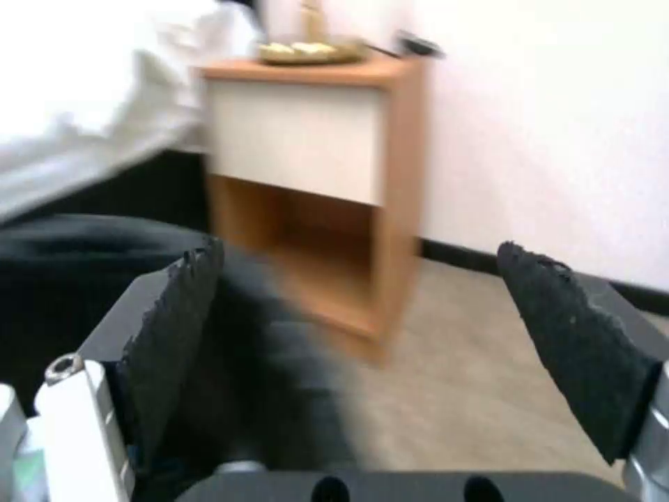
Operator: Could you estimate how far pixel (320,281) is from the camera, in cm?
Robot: ~83.1 cm.
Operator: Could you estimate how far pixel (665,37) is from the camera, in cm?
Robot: ~65.6 cm.
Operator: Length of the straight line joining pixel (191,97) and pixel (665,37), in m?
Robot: ~0.909 m.
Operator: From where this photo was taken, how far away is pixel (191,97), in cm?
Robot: ~61.0 cm.
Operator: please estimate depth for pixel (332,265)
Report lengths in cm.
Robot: ~87.8 cm.
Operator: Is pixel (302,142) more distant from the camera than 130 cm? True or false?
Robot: False.
